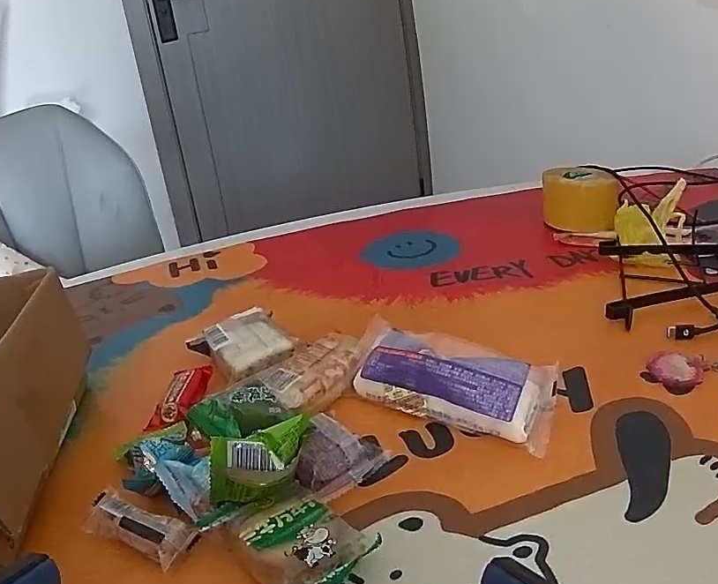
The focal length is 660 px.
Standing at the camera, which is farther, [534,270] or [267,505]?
[534,270]

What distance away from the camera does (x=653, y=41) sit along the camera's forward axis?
973 mm

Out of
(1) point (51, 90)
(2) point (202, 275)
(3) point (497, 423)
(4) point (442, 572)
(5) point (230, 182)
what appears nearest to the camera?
(4) point (442, 572)

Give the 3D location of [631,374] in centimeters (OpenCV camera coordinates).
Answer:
(18.9, 5.0, 42.4)

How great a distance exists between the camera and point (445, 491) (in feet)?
1.131

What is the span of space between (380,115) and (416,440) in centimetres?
188.1

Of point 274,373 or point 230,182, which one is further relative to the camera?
point 230,182

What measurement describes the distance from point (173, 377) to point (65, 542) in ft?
0.554

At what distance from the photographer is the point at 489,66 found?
5.297 feet

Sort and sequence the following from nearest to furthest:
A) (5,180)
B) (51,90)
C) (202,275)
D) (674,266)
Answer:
(674,266) → (202,275) → (5,180) → (51,90)

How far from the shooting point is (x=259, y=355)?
1.463ft

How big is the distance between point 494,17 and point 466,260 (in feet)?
3.750

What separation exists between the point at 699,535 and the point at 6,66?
206.5 cm

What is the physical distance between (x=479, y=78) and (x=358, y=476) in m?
1.541

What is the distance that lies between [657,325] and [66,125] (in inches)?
38.28

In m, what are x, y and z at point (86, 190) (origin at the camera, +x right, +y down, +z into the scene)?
(-0.455, -0.184, 1.050)

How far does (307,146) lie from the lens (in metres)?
2.114

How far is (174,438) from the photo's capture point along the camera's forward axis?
1.236 ft

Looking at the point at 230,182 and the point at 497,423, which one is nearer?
the point at 497,423

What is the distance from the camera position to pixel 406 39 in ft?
6.738

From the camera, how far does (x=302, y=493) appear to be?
32.5 centimetres

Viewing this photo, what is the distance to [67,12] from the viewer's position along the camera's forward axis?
5.663 ft

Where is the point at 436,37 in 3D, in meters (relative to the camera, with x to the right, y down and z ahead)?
(0.247, -0.770, 1.880)
